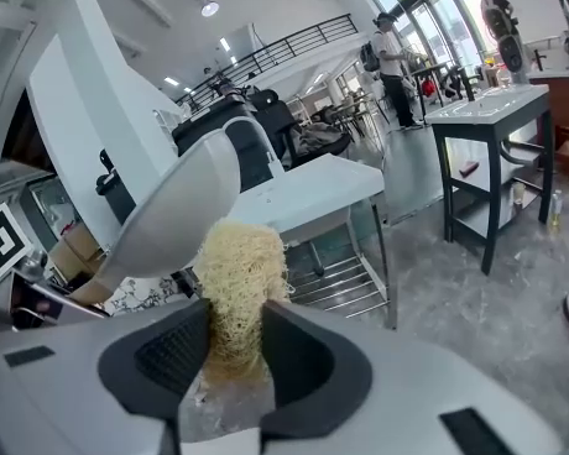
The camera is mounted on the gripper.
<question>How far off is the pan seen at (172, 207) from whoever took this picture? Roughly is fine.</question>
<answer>0.16 meters</answer>
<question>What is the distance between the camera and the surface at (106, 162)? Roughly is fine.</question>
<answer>0.89 meters</answer>
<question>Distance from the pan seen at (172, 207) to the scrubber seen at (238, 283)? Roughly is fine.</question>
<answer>0.12 meters</answer>
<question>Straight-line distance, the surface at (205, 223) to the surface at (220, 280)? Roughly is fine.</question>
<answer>0.12 meters</answer>
